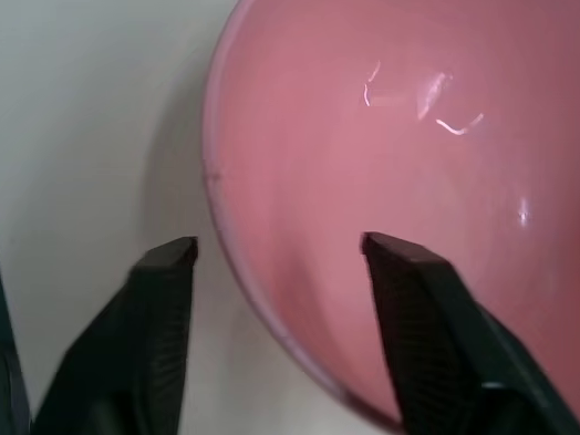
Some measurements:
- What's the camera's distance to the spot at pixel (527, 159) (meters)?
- 0.155 m
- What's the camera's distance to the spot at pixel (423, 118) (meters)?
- 0.151 m
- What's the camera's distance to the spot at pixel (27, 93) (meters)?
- 0.134 m
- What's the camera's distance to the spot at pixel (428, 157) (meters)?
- 0.152 m
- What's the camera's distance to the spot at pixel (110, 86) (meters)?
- 0.140 m
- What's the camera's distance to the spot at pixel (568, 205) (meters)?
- 0.154 m
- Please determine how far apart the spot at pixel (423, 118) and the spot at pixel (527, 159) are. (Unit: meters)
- 0.039 m
